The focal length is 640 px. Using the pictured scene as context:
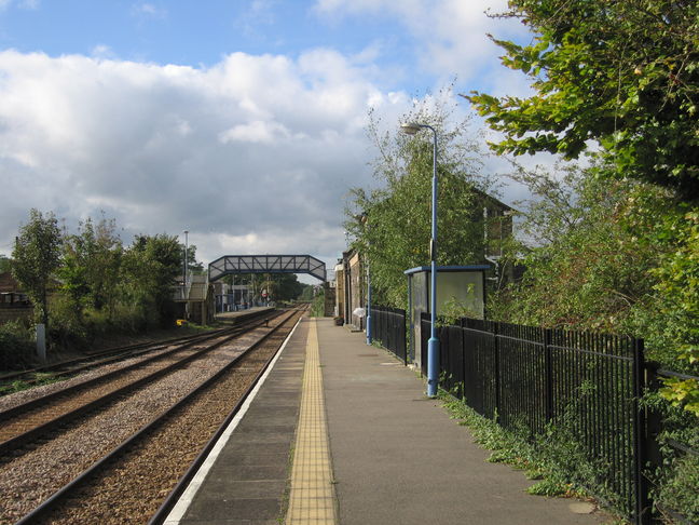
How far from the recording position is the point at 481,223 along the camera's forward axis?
21500mm

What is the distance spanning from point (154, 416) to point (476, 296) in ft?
23.5

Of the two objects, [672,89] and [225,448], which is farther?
[225,448]

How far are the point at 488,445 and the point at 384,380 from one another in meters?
6.93

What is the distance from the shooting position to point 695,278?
14.7 feet

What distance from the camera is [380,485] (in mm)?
6332

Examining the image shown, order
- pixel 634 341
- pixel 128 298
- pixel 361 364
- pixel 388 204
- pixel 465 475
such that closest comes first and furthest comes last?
pixel 634 341 < pixel 465 475 < pixel 361 364 < pixel 388 204 < pixel 128 298

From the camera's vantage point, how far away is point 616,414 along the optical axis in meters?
5.24

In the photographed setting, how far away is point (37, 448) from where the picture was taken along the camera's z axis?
9094mm

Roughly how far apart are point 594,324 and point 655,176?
2737 millimetres

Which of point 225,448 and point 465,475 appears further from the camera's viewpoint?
point 225,448

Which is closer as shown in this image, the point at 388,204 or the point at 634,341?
the point at 634,341

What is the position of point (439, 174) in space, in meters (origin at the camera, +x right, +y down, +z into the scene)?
(3.07, -2.99, 21.69)

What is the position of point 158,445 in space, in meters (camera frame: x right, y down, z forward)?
(-2.77, 2.64, 9.20)

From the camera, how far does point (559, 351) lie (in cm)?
648

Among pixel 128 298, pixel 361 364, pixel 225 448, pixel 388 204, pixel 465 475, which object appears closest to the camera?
pixel 465 475

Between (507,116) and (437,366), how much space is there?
714 centimetres

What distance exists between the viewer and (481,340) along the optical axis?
9.46 metres

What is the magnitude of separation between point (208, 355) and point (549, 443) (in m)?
19.0

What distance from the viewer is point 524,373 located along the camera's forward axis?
7508 millimetres

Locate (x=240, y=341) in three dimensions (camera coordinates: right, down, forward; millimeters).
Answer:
(-5499, 3982, 32000)

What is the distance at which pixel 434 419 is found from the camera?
32.4 feet

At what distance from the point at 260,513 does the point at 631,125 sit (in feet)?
15.1
